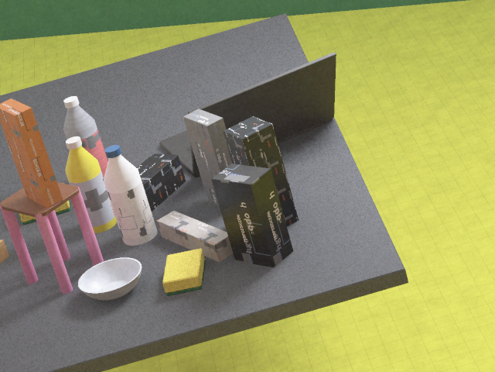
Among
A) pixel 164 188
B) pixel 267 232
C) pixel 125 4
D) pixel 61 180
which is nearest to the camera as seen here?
pixel 267 232

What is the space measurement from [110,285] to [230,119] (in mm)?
461

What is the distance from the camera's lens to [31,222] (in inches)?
131.64

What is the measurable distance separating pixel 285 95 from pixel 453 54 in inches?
93.05

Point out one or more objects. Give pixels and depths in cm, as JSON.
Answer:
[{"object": "box", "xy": [208, 147], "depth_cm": 310.9}]

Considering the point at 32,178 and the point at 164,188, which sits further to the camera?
the point at 164,188

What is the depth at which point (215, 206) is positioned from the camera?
3.195 meters

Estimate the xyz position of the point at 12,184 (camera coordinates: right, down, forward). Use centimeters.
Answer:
(-52.0, -0.3, 354.7)

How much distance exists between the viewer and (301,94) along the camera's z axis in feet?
10.810

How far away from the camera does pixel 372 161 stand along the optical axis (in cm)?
495.3

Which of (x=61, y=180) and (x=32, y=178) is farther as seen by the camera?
(x=61, y=180)

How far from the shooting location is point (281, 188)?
301.0 centimetres

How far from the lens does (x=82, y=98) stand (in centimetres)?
391.1

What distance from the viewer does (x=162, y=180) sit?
3268 millimetres

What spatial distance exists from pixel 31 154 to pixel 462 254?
67.61 inches

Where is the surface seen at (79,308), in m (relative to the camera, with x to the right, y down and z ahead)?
(-0.311, 0.225, 2.963)

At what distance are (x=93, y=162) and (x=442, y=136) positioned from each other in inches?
79.87

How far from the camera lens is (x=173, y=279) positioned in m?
2.905
